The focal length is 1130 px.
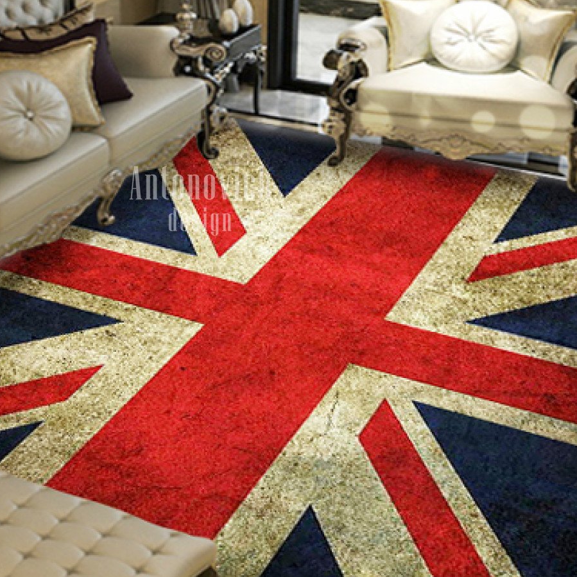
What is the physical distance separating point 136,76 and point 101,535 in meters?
3.13

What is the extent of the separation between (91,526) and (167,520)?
0.52 m

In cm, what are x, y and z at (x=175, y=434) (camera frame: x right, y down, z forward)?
(-37, 47, 367)

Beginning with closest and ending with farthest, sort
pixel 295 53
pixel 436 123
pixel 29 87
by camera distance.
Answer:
pixel 29 87 < pixel 436 123 < pixel 295 53

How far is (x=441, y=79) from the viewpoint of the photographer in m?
5.34

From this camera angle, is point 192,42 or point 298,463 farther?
point 192,42

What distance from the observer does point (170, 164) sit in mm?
5577

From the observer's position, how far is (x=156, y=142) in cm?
514

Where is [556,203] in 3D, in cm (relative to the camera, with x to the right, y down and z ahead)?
(122, -39, 527)

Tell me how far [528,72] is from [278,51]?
165 cm

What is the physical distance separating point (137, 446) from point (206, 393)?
366mm

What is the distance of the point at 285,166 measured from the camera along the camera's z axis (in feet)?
18.3

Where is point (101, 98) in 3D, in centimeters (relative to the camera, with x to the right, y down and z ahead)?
(-84, -85, 499)

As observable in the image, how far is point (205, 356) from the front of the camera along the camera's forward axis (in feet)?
13.4

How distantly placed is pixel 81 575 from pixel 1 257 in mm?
1892

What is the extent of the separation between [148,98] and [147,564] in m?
2.90

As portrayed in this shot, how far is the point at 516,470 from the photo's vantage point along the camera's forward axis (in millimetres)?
3581

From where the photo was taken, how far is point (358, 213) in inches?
201

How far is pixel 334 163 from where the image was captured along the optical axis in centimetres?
560

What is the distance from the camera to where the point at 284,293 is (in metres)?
4.46

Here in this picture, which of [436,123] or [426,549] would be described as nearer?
[426,549]

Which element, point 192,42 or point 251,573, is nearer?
point 251,573

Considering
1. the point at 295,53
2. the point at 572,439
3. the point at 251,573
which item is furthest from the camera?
the point at 295,53
